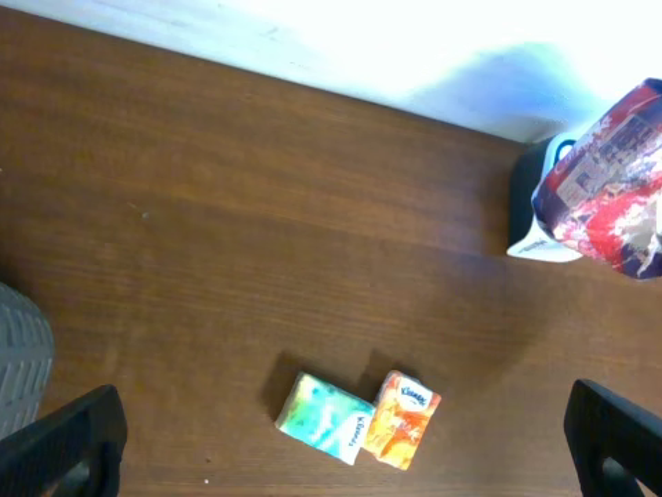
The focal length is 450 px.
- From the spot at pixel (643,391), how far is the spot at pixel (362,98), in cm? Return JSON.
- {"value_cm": 47.2}
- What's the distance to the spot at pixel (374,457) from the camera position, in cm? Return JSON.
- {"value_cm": 42.4}
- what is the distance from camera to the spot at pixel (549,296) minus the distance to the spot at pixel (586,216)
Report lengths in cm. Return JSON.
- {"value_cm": 15.2}
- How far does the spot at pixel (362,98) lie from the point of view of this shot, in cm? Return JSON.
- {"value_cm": 49.7}
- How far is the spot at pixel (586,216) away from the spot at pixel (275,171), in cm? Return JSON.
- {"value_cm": 28.7}
